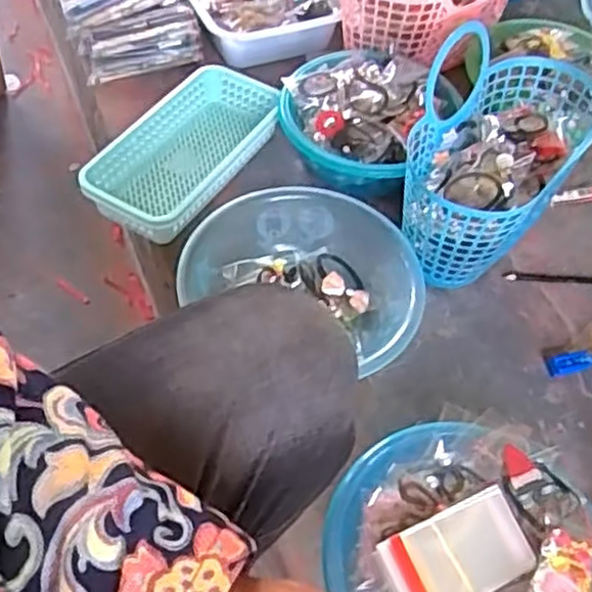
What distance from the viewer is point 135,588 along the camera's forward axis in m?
0.30

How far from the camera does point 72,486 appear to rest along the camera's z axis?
1.031 feet

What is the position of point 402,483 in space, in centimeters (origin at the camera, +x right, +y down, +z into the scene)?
(8.7, 15.3, 61.6)

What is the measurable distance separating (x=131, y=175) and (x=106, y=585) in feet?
2.10

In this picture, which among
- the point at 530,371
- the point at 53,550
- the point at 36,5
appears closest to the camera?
the point at 53,550

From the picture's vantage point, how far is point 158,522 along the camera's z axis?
1.084ft

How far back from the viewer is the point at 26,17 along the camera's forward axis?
4.585 ft

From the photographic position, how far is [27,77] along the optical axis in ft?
4.22

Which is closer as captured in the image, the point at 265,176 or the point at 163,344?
the point at 163,344

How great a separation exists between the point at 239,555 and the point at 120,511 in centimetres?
5.5

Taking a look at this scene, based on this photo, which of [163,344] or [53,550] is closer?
[53,550]

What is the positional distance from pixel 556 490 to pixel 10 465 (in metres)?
0.46

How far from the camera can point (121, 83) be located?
1.02 metres

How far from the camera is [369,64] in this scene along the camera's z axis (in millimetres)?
913

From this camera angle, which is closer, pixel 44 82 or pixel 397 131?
pixel 397 131

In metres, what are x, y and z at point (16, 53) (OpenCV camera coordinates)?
(-0.503, -0.437, 1.330)

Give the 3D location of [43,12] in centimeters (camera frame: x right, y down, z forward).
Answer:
(-48.9, -54.9, 142.4)

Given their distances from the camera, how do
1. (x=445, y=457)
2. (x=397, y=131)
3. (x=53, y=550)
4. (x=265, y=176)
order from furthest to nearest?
(x=265, y=176)
(x=397, y=131)
(x=445, y=457)
(x=53, y=550)

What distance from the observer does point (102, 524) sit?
0.32m

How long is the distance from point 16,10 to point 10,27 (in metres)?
0.08

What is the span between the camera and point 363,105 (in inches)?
34.84

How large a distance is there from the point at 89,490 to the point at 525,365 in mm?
562

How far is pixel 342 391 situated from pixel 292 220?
0.36 m
